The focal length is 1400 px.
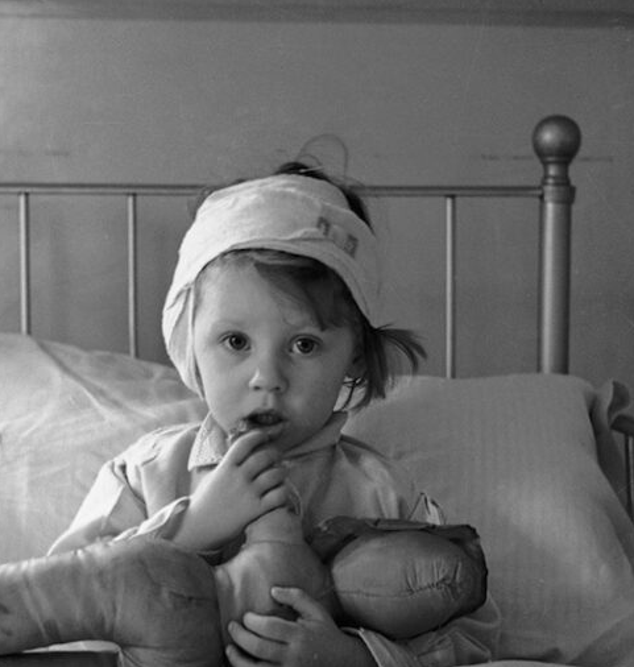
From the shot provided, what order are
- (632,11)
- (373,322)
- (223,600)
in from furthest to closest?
(632,11) → (373,322) → (223,600)

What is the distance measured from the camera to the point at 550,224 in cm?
187

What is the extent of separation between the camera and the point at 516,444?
1.48 m

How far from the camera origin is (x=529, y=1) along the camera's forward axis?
1921 mm

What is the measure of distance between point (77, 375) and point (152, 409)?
0.11 meters

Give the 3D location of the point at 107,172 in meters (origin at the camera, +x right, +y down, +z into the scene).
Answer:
(-0.29, -0.22, 1.93)

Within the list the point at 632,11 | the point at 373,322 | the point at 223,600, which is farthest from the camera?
the point at 632,11

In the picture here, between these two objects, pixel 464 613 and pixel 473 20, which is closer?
pixel 464 613

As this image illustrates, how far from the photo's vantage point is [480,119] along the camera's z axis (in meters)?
1.96

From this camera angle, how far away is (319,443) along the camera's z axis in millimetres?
1258

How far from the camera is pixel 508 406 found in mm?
1537

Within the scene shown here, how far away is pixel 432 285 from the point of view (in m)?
1.99

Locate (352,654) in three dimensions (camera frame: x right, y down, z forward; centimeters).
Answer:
(3, 24, 106)

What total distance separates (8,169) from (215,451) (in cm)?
84

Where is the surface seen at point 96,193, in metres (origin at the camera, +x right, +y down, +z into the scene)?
(-0.29, -0.19, 1.85)

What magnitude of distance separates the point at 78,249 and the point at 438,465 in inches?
28.4

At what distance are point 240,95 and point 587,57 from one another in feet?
1.58

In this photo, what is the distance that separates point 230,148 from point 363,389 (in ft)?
1.69

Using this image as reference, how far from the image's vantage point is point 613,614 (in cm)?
133

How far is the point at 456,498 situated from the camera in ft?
4.63

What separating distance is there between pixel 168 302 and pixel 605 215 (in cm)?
92

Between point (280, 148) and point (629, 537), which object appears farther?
point (280, 148)

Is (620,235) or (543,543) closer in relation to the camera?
(543,543)
